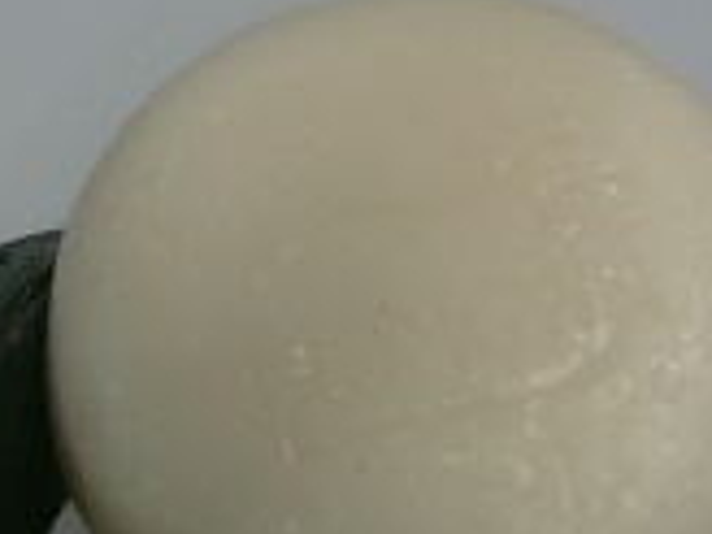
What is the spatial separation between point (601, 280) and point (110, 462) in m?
0.040

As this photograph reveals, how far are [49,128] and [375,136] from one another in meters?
0.110

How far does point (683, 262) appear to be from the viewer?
0.075 m

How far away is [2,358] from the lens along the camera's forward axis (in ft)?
0.249

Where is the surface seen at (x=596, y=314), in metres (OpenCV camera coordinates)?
(0.018, 0.004, 0.072)

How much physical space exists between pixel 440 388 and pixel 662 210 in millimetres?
23

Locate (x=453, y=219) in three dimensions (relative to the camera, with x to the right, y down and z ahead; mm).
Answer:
(8, -4, 75)

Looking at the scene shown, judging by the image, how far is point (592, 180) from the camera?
7.6 cm

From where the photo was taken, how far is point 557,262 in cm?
7.4

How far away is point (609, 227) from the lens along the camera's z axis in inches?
2.95

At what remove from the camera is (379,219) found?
0.075 metres

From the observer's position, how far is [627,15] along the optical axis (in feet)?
0.591

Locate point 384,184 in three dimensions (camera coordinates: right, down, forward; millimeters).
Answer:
(2, -7, 76)

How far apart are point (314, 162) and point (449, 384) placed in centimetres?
2.1

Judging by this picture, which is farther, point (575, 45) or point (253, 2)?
point (253, 2)

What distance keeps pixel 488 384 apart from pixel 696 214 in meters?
0.023

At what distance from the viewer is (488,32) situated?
0.272 ft

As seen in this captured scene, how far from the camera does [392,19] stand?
8.4cm

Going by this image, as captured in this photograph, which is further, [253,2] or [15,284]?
[253,2]

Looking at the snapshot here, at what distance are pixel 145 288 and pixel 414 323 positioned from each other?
0.022 meters
